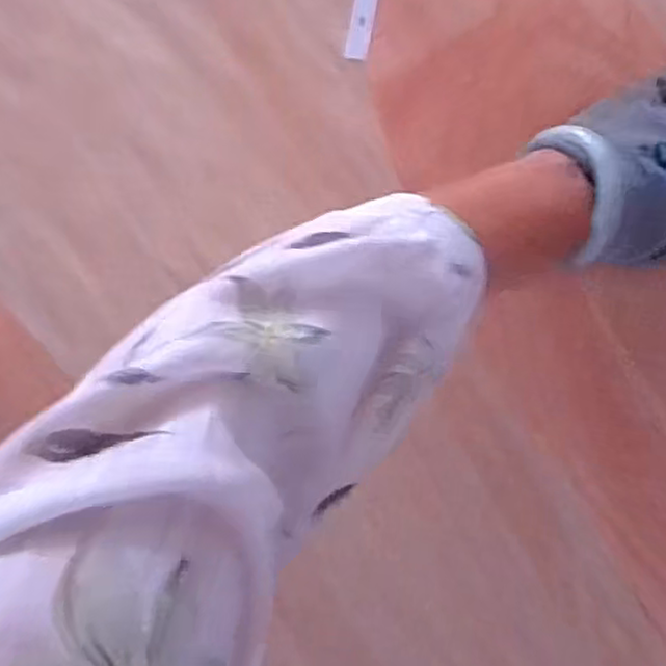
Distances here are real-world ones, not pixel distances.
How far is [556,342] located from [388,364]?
0.586 feet

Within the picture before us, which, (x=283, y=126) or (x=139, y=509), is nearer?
(x=139, y=509)

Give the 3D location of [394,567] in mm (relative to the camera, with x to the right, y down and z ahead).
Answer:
(35, 131, 420)

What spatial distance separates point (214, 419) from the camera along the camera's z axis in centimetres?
21.0

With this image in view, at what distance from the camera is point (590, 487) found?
0.422 metres

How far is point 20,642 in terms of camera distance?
0.165m

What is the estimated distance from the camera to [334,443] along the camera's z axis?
0.256m

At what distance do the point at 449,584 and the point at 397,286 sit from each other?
0.225 m

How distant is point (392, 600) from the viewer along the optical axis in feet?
1.377

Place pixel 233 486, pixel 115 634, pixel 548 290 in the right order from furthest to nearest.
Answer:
1. pixel 548 290
2. pixel 233 486
3. pixel 115 634

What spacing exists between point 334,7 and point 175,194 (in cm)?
14.2

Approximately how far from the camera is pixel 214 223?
422mm

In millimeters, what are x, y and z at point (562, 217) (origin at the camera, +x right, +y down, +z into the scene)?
(114, -57, 359)

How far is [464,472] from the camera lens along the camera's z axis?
41.9 cm

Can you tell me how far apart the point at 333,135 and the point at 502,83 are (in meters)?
0.102

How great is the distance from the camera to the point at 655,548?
1.396ft

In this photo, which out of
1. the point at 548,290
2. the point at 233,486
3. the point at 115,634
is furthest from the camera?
the point at 548,290

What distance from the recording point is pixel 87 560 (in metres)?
0.182

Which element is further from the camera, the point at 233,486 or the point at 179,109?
the point at 179,109

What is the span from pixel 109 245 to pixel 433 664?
295 millimetres

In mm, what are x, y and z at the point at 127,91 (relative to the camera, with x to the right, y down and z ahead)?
(-115, -135, 414)

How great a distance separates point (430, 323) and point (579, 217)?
129 mm

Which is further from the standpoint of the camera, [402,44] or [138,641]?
[402,44]
